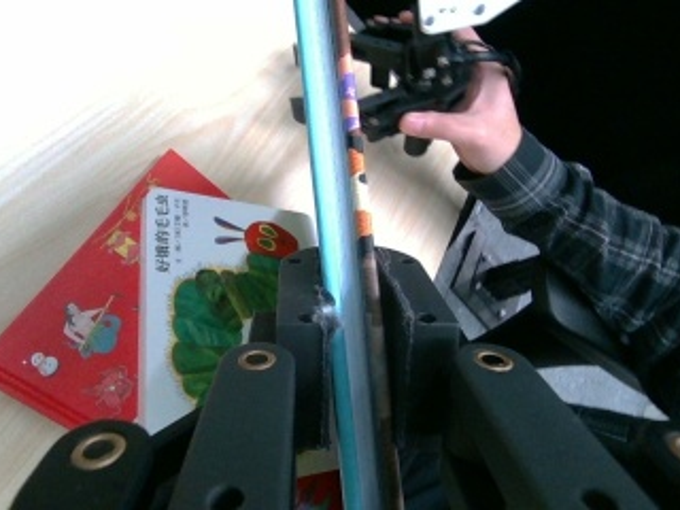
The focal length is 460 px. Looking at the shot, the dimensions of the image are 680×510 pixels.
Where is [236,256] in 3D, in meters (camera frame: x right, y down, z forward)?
(-0.069, 0.001, 0.301)

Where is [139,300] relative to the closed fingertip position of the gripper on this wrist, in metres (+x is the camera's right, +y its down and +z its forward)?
(-0.120, 0.020, 0.150)

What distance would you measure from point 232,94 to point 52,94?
0.135 m

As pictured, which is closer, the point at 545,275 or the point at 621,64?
the point at 545,275

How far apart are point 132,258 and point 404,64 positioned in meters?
0.250

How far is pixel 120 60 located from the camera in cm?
31.5

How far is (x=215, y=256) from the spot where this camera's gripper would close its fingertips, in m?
0.195

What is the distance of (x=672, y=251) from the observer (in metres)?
0.433

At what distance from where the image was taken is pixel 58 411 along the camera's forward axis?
22.4cm

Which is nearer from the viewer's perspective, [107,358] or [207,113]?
[107,358]

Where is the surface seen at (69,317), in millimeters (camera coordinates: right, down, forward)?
(-147, 34, 239)

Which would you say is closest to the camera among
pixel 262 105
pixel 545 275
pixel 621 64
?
pixel 262 105

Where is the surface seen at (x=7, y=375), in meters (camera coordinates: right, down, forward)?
(-0.164, 0.059, 0.215)

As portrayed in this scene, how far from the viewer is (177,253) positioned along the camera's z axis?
0.907ft

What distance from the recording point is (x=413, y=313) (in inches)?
3.12

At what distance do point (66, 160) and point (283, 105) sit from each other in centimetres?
19.0

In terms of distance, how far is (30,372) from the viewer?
221 mm

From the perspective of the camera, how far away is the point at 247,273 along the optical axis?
0.989 feet

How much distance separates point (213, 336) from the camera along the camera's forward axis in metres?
0.273

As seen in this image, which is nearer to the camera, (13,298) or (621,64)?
(13,298)

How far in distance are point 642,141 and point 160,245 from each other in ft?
1.975

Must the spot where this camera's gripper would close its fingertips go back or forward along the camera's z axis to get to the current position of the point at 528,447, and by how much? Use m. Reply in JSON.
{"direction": "back", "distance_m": 0.060}

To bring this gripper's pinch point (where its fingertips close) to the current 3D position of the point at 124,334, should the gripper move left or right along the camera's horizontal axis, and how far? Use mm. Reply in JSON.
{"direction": "left", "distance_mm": 124}

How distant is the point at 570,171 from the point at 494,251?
4.297 ft

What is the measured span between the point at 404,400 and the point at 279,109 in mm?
358

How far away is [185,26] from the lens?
36.0cm

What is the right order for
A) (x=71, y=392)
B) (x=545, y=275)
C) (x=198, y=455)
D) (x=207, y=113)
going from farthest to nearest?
(x=545, y=275) > (x=207, y=113) > (x=71, y=392) > (x=198, y=455)
